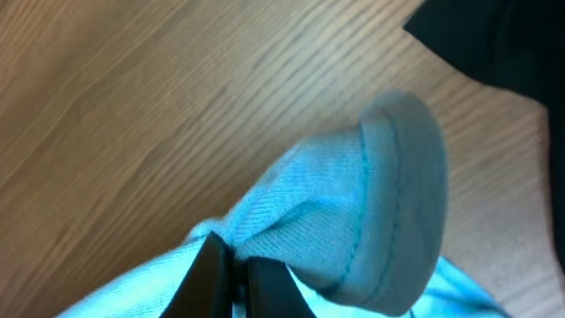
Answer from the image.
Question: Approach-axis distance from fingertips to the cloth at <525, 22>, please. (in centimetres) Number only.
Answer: 22.7

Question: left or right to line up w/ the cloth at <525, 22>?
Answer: right

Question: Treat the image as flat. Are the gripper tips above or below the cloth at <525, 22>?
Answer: below

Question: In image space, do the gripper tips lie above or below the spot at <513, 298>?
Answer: above

